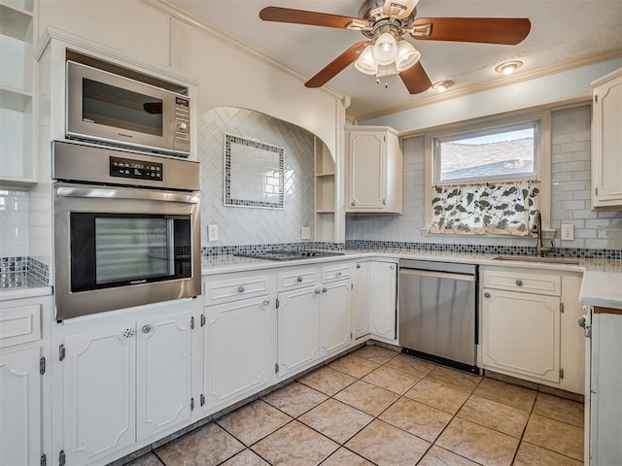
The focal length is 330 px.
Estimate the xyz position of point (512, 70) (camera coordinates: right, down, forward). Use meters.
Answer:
(1.73, -1.39, 2.80)

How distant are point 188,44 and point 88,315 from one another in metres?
1.70

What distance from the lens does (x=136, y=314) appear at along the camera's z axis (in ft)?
5.13

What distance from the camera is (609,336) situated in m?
1.15

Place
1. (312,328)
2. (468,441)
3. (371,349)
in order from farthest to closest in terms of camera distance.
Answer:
(371,349)
(312,328)
(468,441)

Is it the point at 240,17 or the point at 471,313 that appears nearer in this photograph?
the point at 240,17

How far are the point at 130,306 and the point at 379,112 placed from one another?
10.8ft

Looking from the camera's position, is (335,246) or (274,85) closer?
(274,85)

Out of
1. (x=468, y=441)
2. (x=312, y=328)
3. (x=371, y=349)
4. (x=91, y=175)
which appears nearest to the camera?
(x=91, y=175)

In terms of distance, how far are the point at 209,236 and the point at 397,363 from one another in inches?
75.9

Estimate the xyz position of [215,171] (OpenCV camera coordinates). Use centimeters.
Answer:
(-77, -49, 261)

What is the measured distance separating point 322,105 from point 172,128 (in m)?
1.77

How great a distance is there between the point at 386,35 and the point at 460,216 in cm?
205

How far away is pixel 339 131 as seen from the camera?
3291 millimetres

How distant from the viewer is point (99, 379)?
4.75 feet

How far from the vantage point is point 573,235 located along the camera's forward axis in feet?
8.71

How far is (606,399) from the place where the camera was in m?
1.15

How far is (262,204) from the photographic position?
2.98m

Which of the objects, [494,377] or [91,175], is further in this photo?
[494,377]

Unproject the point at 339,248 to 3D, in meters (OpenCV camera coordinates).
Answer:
(0.30, 0.16, 3.39)

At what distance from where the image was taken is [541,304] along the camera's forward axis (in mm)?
2311

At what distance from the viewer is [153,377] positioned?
1.62m

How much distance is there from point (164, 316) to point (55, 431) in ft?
1.93
